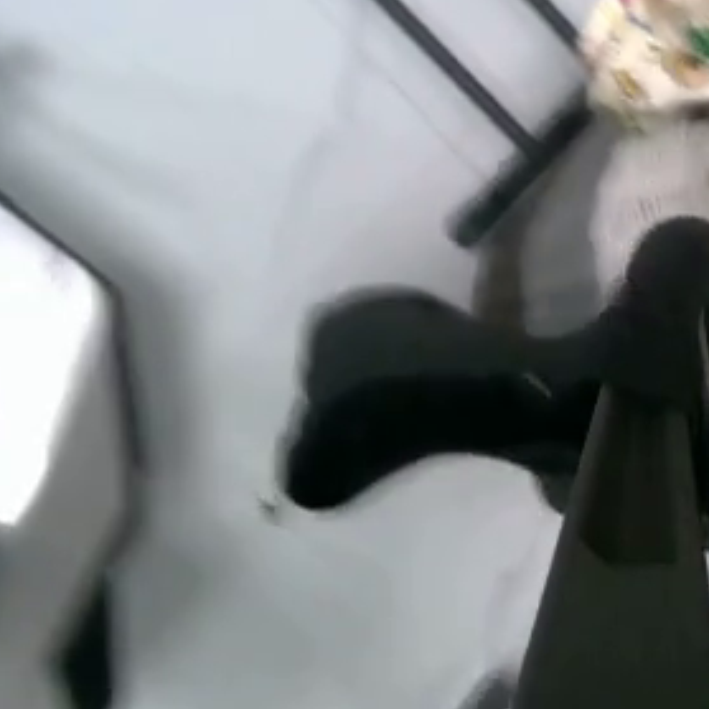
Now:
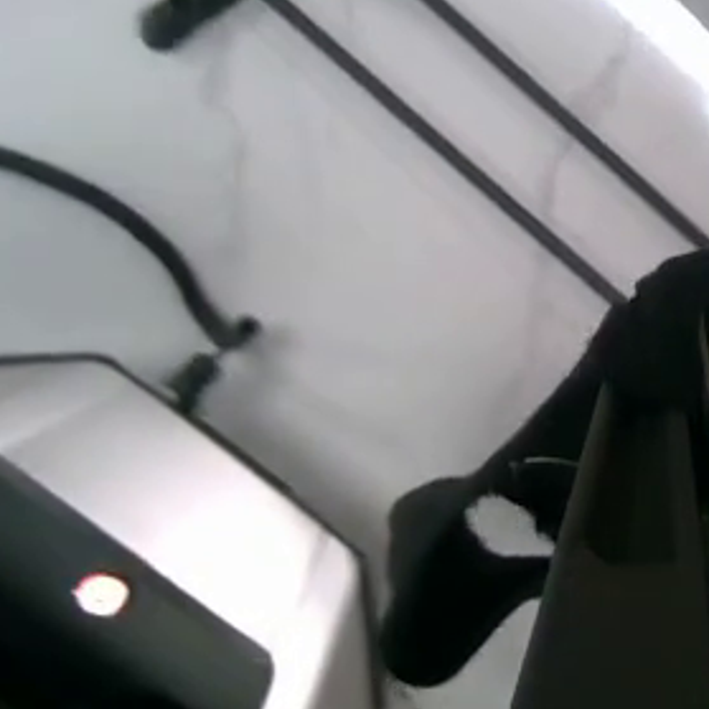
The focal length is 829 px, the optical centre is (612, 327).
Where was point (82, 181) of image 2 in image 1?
out of view
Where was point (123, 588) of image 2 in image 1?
out of view
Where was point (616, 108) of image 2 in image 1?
out of view
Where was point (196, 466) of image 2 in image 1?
out of view
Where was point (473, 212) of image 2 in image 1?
out of view
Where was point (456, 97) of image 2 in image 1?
out of view
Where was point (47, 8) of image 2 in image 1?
out of view
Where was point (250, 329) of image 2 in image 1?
out of view
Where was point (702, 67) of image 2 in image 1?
out of view
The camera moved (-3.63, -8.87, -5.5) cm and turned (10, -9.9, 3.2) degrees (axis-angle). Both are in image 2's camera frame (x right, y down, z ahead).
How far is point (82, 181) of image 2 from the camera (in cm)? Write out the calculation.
Same point in image 1: out of view, so can't triangulate
Estimated depth ≈ 85.2 cm
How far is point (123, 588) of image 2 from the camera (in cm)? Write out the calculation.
Same point in image 1: out of view, so can't triangulate
Estimated depth ≈ 56.3 cm
